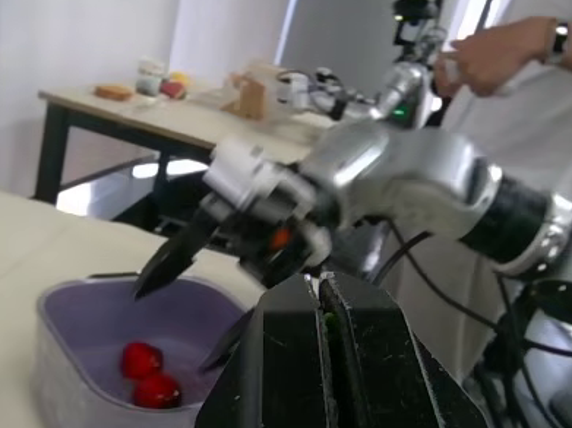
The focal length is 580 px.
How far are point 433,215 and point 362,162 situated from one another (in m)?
0.059

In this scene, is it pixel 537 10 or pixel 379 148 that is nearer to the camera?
pixel 379 148

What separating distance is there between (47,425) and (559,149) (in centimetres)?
84.8

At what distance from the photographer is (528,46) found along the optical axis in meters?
0.782

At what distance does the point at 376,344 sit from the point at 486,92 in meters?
0.803

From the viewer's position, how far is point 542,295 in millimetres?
403

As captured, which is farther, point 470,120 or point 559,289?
point 470,120

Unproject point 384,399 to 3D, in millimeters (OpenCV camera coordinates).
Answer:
(11, 20, 61)

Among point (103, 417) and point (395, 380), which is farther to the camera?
point (103, 417)

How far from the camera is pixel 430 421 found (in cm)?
5.9

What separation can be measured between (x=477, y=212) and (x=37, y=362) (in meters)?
0.300

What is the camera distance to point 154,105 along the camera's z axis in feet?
4.725

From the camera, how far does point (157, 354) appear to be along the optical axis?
39.7cm

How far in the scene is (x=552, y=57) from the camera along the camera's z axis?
2.582 feet

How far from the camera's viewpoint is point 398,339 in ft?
0.229

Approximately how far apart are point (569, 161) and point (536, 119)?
0.279ft

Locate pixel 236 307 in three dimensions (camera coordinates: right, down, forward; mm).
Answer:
(-35, 65, 396)

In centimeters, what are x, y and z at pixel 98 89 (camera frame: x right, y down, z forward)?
(-44.2, -29.2, 135.9)

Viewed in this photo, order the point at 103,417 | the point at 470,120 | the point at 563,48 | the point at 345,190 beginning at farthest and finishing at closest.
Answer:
1. the point at 470,120
2. the point at 563,48
3. the point at 345,190
4. the point at 103,417

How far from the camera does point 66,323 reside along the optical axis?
38.7 centimetres

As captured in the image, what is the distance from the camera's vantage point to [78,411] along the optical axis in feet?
1.001

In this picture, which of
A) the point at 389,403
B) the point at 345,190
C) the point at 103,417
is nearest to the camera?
the point at 389,403

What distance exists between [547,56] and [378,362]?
0.826 meters
